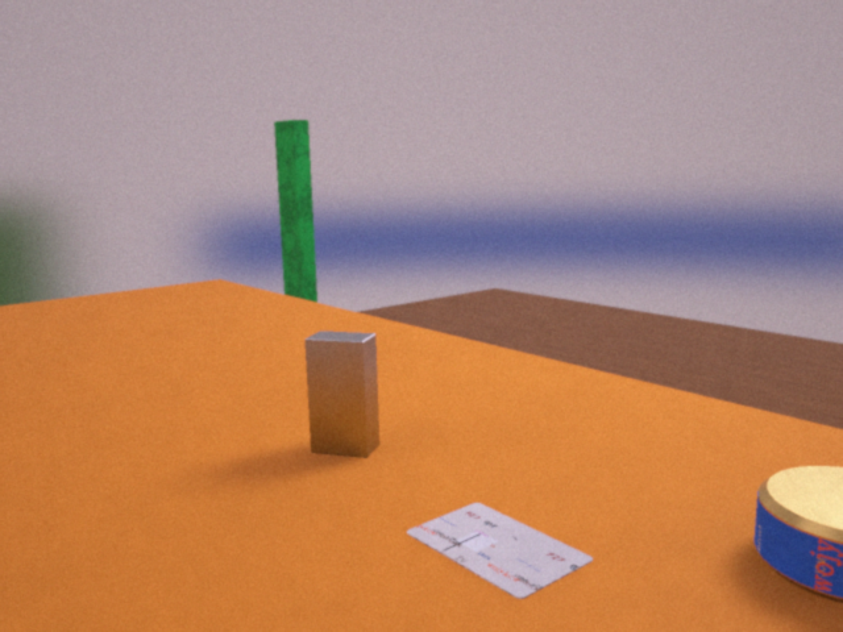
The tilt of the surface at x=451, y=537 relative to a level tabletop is 0°.
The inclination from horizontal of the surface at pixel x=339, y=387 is 90°.
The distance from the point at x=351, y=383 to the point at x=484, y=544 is 156 millimetres.
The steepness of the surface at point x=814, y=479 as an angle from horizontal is 0°.
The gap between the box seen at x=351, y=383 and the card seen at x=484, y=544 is 99 millimetres.
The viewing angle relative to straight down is 78°.
